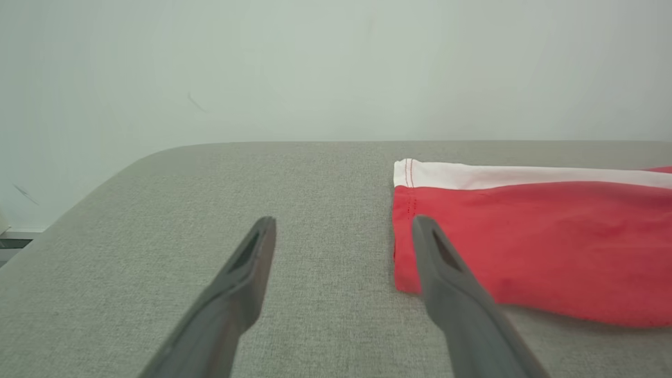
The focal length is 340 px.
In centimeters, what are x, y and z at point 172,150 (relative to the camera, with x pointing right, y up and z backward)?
(-23.5, 5.6, -49.2)

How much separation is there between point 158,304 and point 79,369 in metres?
0.06

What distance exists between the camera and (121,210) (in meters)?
0.34

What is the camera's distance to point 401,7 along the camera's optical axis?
21.78 inches

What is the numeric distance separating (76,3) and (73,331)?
608mm

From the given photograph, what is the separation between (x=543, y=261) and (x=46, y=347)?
0.34m

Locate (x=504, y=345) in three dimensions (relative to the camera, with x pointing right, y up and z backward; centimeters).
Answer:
(3.3, -3.1, -6.2)

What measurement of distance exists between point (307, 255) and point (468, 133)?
0.49m

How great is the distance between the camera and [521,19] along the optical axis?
21.49 inches

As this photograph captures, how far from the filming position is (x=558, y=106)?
0.60 m

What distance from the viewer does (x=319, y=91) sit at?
62.0 centimetres

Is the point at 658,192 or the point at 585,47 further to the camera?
the point at 585,47

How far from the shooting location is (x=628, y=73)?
564mm

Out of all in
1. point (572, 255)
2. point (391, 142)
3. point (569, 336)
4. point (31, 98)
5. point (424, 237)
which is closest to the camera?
point (424, 237)

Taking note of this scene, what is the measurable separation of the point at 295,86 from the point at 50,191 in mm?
621

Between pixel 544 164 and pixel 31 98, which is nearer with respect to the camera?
pixel 544 164

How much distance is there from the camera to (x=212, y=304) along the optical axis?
74 mm

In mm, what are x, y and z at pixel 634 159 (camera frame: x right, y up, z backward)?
(349, 35, -379)

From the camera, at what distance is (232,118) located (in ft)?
2.14

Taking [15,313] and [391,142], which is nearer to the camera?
[15,313]

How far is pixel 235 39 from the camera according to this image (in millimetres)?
592

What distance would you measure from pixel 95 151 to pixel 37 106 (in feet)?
0.43

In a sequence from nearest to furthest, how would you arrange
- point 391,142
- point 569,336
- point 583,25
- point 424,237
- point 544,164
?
1. point 424,237
2. point 569,336
3. point 544,164
4. point 391,142
5. point 583,25
